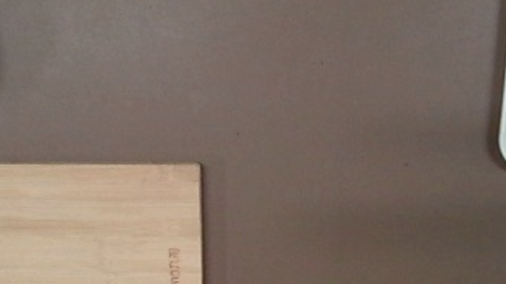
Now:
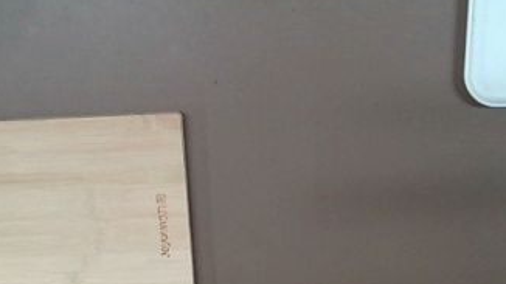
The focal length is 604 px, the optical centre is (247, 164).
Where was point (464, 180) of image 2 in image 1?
[495, 249]
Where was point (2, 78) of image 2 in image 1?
[15, 119]
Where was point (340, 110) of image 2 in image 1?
[367, 170]
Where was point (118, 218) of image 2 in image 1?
[128, 270]
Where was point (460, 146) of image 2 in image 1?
[491, 213]
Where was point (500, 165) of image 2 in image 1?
out of view
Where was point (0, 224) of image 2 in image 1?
[4, 271]
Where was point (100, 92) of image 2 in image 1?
[116, 138]
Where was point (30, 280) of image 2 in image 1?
out of view
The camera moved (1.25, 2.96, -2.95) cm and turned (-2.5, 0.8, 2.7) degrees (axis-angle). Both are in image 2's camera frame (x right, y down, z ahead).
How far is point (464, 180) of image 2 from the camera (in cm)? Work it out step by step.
Match in image 1: (495, 249)
Lens distortion: small
Corrected for the turn = (495, 249) rotated by (2.5, -0.8, -2.7) degrees = (487, 210)
Shift in y = 210 − 180 = 30 px
Pixels from centre = 210 − 164 = 46 px
Depth = (focal length × move down − pixels from centre × move ahead) ÷ shift = (604 × 2.96 − 46 × (-2.95)) ÷ 30 = (1787.84 − (-135.7)) ÷ 30 = 1923.54 ÷ 30 = 64.1 cm
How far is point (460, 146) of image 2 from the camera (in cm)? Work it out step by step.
Match in image 1: (491, 213)
Lens distortion: small
Corrected for the turn = (491, 213) rotated by (2.5, -0.8, -2.7) degrees = (482, 175)
Shift in y = 175 − 146 = 29 px
Pixels from centre = 175 − 164 = 11 px
Depth = (focal length × move down − pixels from centre × move ahead) ÷ shift = (604 × 2.96 − 11 × (-2.95)) ÷ 29 = (1787.84 − (-32.45)) ÷ 29 = 1820.29 ÷ 29 = 62.8 cm
